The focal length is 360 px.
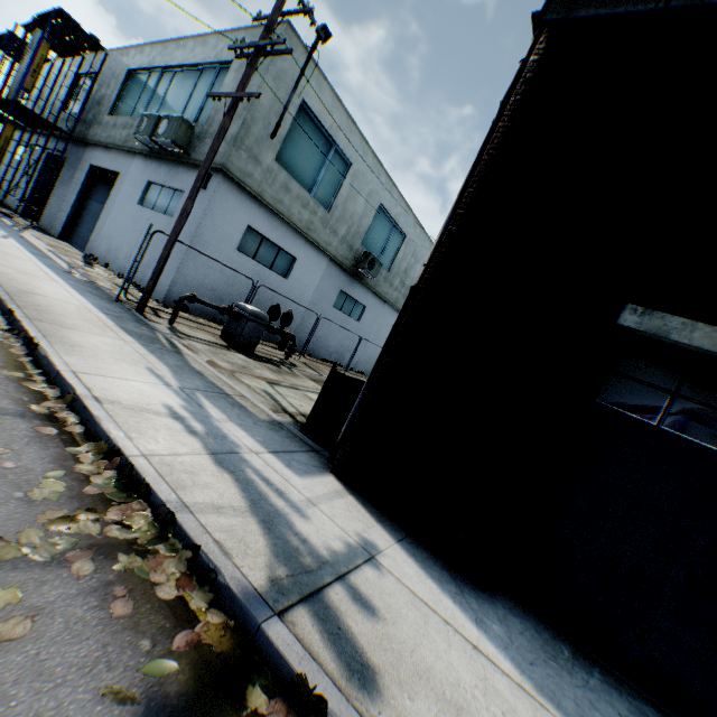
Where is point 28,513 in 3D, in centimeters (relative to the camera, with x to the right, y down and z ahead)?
(-217, 102, 235)

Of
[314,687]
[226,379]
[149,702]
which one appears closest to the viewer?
[149,702]

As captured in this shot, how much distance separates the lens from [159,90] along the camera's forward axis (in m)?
15.5

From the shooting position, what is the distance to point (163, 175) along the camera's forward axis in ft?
45.0

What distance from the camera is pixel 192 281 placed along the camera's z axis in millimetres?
12484

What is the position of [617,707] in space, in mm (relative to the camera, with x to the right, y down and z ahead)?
(2115, 2846, 2924)

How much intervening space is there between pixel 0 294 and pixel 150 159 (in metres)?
11.6

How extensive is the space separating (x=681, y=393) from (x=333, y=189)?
15.0m

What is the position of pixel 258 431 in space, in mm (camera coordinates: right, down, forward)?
(-1427, 1044, 5102)

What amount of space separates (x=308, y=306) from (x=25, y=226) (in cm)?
1281

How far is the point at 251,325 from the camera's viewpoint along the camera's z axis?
11289 millimetres

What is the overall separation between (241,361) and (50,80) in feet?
93.6

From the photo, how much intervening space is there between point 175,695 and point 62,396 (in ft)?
11.0

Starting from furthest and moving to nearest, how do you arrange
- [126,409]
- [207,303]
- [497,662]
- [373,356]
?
[373,356]
[207,303]
[126,409]
[497,662]

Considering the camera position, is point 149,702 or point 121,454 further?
point 121,454

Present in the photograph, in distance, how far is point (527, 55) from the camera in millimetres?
4984

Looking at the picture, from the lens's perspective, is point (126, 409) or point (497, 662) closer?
point (497, 662)

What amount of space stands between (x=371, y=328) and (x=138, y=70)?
17.1m

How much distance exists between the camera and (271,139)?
12484mm

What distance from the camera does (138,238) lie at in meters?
13.6

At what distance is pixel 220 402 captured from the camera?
5.54 meters

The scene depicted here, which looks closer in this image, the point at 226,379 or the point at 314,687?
the point at 314,687

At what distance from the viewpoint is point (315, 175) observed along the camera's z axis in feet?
48.5
